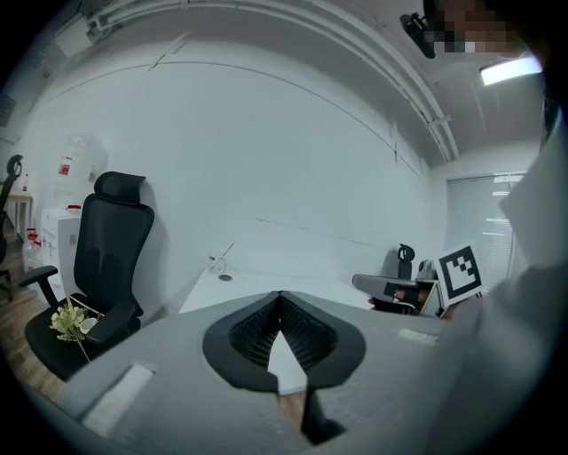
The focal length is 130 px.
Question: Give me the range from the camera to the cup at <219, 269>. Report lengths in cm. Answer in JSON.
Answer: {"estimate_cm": 59.3}

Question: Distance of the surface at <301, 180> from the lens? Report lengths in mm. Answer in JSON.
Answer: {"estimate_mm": 810}

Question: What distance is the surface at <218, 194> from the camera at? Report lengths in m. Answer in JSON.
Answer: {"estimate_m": 0.672}

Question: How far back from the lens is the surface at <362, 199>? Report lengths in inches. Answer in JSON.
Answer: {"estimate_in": 38.4}

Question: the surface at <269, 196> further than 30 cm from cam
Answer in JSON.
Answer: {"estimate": true}

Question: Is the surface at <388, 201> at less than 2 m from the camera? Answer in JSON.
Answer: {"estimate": true}

